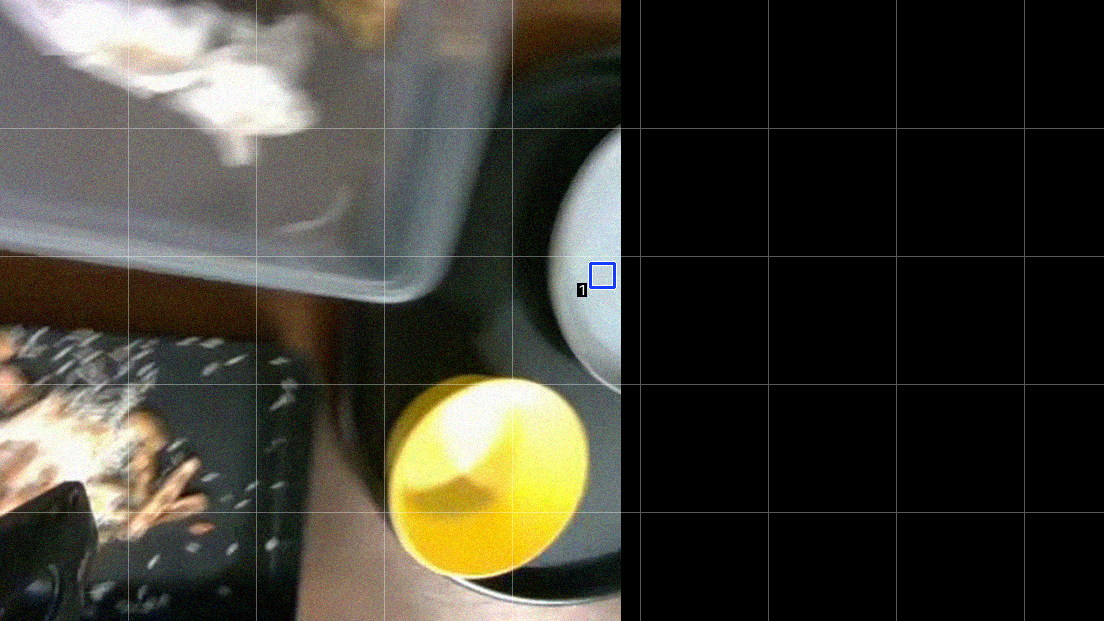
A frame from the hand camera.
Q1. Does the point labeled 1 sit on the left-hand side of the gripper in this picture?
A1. No.

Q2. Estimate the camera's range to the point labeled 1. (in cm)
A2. 35.6 cm from the camera.

